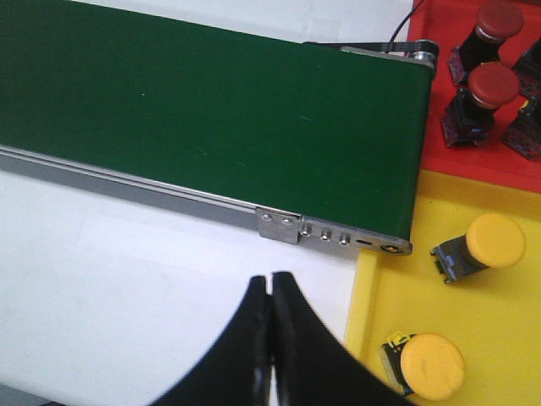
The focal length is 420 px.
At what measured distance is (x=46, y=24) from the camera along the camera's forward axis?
368 millimetres

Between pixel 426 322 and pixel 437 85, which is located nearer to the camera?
pixel 426 322

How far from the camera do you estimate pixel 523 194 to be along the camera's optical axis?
1.122 feet

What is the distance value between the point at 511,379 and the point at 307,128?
9.64 inches

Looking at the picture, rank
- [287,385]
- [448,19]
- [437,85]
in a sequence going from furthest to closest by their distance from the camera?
[448,19] → [437,85] → [287,385]

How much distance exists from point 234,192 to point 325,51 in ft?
0.476

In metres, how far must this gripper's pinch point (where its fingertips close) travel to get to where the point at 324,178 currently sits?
0.199

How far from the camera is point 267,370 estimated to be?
75mm

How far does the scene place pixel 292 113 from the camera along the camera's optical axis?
329mm

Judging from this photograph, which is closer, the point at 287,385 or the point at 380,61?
the point at 287,385

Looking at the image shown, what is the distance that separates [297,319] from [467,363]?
296 millimetres

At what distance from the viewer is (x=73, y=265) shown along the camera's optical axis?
0.360 metres

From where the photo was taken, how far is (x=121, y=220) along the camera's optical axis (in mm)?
374

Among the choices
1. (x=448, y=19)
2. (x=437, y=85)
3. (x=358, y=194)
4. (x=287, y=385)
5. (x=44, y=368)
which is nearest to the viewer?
(x=287, y=385)

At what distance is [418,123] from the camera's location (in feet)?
1.057

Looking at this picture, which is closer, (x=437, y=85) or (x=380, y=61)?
(x=380, y=61)

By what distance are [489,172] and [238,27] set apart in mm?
288

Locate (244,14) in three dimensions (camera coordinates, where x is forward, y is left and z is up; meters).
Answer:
(0.458, 0.025, 0.195)

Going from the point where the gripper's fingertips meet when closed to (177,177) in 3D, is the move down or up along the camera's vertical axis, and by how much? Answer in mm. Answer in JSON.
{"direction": "up", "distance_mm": 44}

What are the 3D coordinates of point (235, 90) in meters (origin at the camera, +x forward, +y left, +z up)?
(0.338, 0.026, 0.084)

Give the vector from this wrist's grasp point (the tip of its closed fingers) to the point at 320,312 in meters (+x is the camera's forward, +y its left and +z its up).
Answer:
(0.225, -0.040, -0.066)

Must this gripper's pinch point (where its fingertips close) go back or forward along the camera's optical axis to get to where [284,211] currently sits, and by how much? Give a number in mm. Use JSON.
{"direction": "forward", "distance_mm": 183}

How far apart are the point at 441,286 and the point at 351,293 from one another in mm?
73

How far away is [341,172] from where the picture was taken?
0.309 m

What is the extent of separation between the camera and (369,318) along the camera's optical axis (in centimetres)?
32.2

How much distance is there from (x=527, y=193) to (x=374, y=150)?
135 millimetres

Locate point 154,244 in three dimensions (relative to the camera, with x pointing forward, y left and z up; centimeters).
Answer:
(36.5, 9.9, -4.4)
